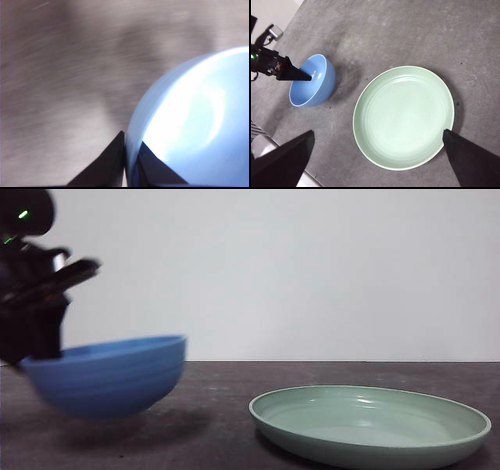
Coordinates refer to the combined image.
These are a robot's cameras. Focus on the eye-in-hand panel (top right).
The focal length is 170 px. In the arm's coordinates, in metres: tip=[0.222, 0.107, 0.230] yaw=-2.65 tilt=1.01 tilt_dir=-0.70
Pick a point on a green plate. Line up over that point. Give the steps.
Green plate: pixel (403, 116)
Where the gripper would land: (443, 171)
Gap right in the picture ~ -0.058 m
Gap up in the picture ~ 0.099 m
Picture right, in the arm's axes = (cos(yaw), sin(yaw)) = (cos(-2.65), sin(-2.65)) = (-0.882, -0.472)
Picture up, in the arm's axes = (-sin(yaw), cos(yaw)) = (0.472, -0.882)
Move = gap right * picture right + gap up * picture up = -0.058 * (-0.882, -0.472) + 0.099 * (0.472, -0.882) = (0.098, -0.060) m
Goal = tip + move = (0.222, 0.107) + (0.098, -0.060) = (0.320, 0.047) m
Length of the move = sqrt(0.098**2 + (-0.060)**2) = 0.115 m
Lined up to begin with (within 0.02 m)? 0.115 >= 0.02, so no
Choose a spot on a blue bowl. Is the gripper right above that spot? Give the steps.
Blue bowl: pixel (315, 82)
Where the gripper would land: (443, 171)
Gap right in the picture ~ -0.294 m
Gap up in the picture ~ 0.235 m
Picture right, in the arm's axes = (cos(yaw), sin(yaw)) = (cos(-2.65), sin(-2.65)) = (-0.882, -0.472)
Picture up, in the arm's axes = (-sin(yaw), cos(yaw)) = (0.472, -0.882)
Move = gap right * picture right + gap up * picture up = -0.294 * (-0.882, -0.472) + 0.235 * (0.472, -0.882) = (0.370, -0.069) m
Goal = tip + move = (0.222, 0.107) + (0.370, -0.069) = (0.592, 0.038) m
Length of the move = sqrt(0.370**2 + (-0.069)**2) = 0.376 m
Lined up (within 0.02 m)? 0.376 >= 0.02, so no
